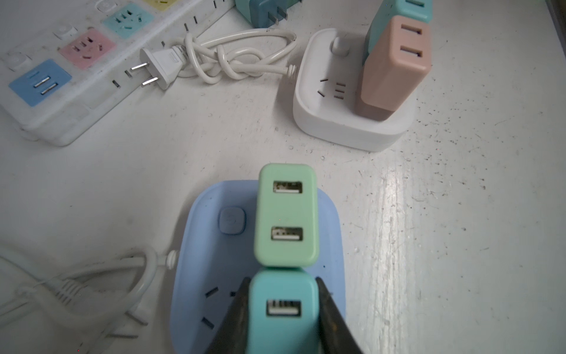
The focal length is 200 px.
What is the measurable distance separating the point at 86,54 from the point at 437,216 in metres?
0.314

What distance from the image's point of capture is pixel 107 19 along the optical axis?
0.591 feet

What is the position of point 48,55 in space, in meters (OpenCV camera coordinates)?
(-0.193, -0.091, 0.164)

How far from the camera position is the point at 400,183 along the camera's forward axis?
16.8cm

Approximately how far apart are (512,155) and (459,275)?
0.398ft

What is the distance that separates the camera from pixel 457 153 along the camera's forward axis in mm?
179

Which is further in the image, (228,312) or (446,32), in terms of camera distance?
(446,32)

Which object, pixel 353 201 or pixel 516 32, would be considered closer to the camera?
pixel 353 201

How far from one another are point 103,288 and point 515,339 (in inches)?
11.07

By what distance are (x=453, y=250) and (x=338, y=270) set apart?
10.1cm

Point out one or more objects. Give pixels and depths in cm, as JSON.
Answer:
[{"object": "teal plug", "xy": [283, 309], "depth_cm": 7.1}, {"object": "pink plug", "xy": [395, 64], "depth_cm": 11.0}, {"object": "green plug", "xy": [286, 214], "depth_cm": 8.0}]

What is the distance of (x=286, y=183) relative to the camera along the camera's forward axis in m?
0.086

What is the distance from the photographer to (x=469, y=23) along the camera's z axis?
0.238 meters

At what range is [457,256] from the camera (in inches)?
5.90

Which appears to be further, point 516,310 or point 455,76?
point 455,76

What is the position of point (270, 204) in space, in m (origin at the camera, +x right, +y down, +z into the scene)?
(-0.005, 0.012, 0.081)

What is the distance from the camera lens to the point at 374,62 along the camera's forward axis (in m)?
0.128

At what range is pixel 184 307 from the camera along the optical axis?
0.109m
